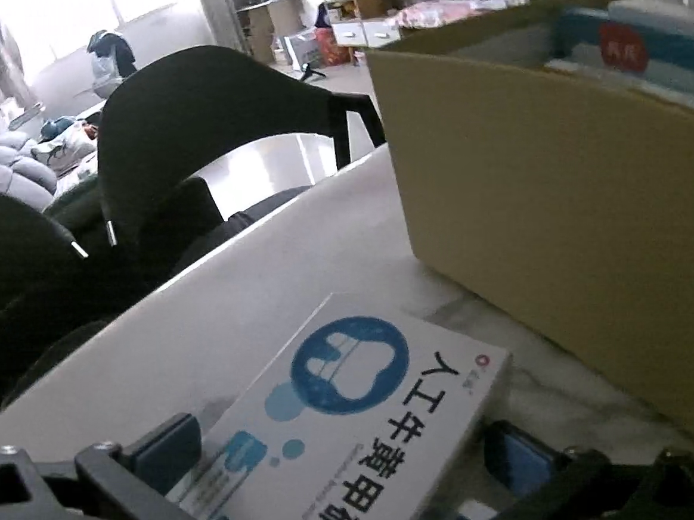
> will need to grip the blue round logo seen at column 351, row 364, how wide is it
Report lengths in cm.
That'd be about 3.9 centimeters.
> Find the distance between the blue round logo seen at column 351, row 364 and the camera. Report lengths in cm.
That's 14.2 centimeters.
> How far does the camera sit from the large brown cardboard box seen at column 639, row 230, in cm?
Roughly 10.8 centimeters.
